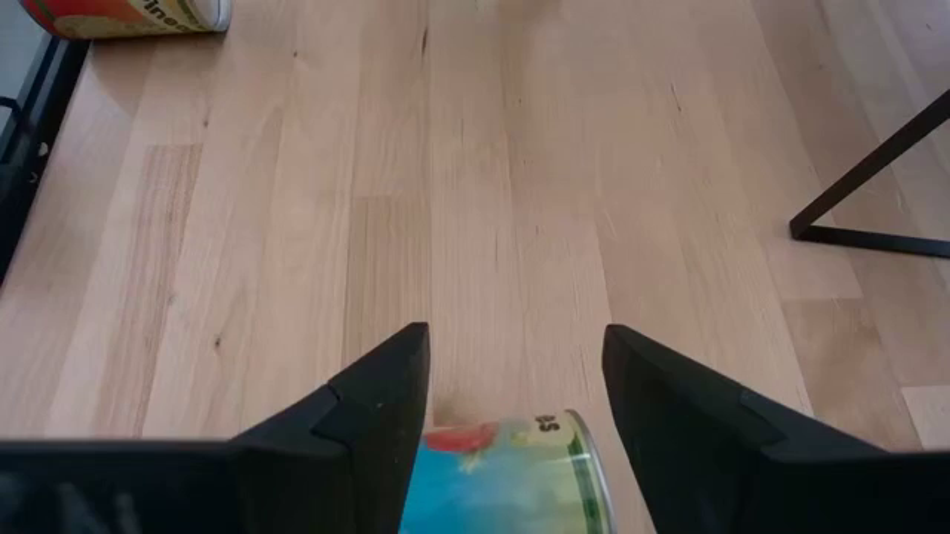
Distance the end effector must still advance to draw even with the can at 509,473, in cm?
3.7 cm
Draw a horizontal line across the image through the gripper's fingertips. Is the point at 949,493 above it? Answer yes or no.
No
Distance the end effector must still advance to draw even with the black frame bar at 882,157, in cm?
12.3 cm
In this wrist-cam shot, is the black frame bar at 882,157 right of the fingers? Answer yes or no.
Yes
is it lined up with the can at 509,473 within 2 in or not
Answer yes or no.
No
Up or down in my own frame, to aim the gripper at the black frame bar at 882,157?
Up
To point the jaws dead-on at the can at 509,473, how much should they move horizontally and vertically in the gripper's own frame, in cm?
Right 0.2 cm; down 7.1 cm
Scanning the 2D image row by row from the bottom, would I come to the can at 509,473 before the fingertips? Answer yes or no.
Yes
